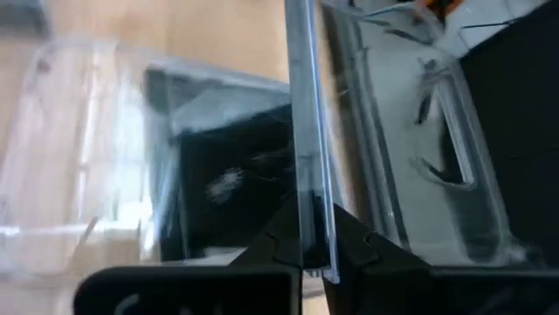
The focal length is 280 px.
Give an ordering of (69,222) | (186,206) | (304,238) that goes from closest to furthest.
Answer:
(304,238) → (69,222) → (186,206)

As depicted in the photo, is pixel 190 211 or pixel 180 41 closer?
pixel 190 211

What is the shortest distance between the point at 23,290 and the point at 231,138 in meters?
0.141

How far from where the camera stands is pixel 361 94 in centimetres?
30.3

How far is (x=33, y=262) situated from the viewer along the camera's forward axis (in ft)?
0.459

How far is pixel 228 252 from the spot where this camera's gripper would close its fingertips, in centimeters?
9.9

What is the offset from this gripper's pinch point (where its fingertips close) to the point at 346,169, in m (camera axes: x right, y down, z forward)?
(0.050, -0.010, 0.152)

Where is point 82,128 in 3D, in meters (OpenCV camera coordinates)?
(-0.118, -0.019, 0.168)

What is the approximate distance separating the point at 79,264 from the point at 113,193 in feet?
0.131

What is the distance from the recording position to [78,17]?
18.6 centimetres

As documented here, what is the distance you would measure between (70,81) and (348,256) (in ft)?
0.631

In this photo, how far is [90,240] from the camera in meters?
0.154

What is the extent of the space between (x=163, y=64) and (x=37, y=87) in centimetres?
7.6

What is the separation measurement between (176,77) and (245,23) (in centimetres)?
9.3

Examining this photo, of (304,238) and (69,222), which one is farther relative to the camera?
(69,222)

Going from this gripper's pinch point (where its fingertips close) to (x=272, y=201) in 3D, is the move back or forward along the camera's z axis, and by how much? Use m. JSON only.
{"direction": "forward", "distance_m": 0.104}

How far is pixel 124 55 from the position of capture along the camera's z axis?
194 mm

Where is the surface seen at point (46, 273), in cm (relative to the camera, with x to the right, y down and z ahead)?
(-11.7, 5.7, 14.1)

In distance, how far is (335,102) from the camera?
0.926ft

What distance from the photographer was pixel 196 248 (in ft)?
0.585

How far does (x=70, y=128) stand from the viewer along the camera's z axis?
16.5cm

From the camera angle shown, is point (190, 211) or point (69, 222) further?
point (190, 211)

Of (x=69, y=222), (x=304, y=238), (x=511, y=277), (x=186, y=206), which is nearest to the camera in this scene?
(x=511, y=277)

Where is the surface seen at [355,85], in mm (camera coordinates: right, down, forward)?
(79, -79, 303)

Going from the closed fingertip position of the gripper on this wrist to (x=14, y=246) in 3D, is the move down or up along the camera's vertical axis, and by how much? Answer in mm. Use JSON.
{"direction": "down", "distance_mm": 24}

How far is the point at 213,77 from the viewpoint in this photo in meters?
0.224

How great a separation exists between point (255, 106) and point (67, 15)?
13.8 cm
